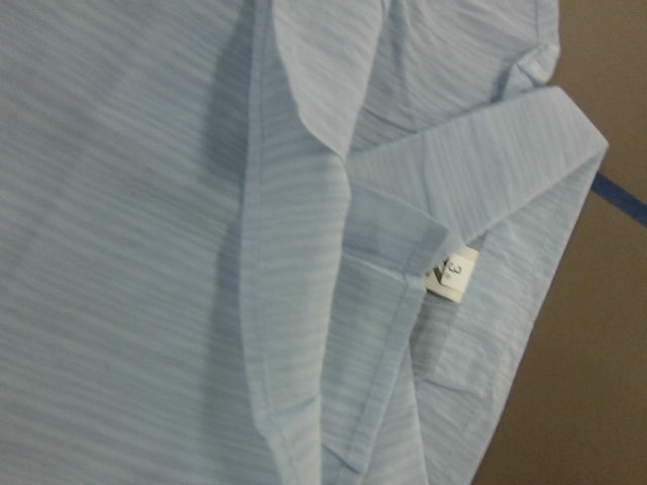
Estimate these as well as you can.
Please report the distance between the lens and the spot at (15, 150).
17 centimetres
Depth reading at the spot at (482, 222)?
21 centimetres
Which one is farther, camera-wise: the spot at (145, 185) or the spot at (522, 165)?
the spot at (522, 165)
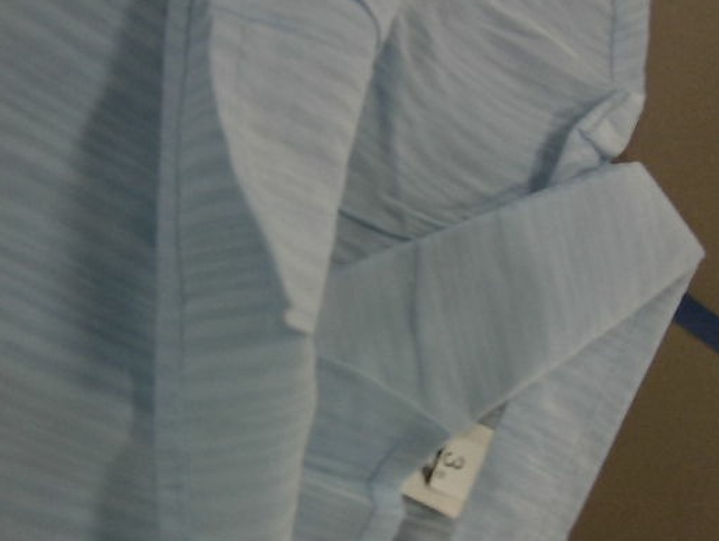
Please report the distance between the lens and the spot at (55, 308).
14 centimetres
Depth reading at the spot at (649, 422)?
21 centimetres
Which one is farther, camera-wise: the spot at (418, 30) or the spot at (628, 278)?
the spot at (628, 278)
